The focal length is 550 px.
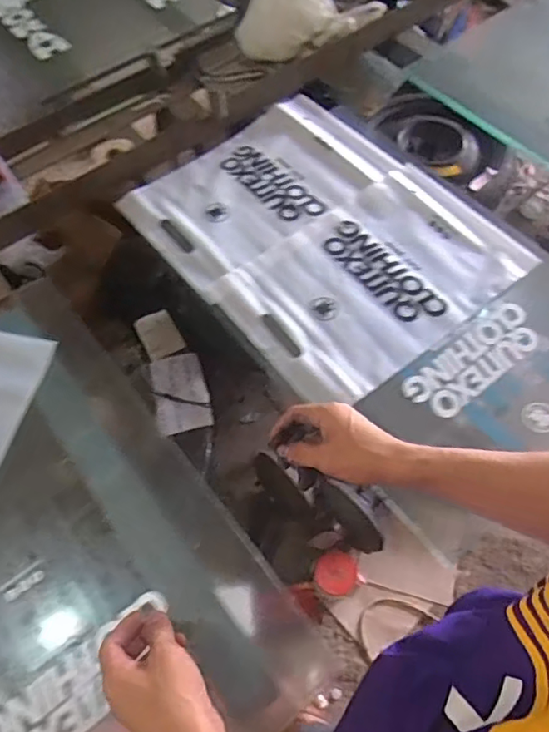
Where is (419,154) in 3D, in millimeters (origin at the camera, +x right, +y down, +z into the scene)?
(415, -606, 1577)

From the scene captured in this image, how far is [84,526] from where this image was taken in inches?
23.17

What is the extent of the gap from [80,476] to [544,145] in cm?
80.0

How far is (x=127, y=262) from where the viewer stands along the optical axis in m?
1.554

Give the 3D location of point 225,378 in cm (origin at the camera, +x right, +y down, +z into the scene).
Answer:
(-12.7, 3.2, 144.4)

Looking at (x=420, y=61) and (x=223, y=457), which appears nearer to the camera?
(x=420, y=61)

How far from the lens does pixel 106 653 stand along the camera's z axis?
1.507 feet

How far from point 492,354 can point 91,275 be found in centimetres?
120.0

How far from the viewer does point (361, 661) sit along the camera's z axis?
128.9 cm

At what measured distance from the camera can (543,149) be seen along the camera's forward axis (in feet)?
2.728

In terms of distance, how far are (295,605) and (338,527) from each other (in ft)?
0.690

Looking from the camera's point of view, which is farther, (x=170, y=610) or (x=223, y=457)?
(x=223, y=457)

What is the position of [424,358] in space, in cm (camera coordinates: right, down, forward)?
(18.4, -0.9, 67.5)

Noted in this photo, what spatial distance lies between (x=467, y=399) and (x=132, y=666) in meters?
0.447

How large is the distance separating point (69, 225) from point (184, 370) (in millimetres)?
515

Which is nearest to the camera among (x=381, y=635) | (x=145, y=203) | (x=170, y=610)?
(x=170, y=610)

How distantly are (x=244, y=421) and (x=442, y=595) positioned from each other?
666 mm

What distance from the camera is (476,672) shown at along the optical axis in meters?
0.389

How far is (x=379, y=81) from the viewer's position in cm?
142.2

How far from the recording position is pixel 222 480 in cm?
142.5

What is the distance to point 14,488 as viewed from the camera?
602 millimetres

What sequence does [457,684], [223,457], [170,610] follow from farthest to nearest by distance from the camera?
1. [223,457]
2. [170,610]
3. [457,684]

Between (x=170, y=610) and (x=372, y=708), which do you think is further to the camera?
(x=170, y=610)
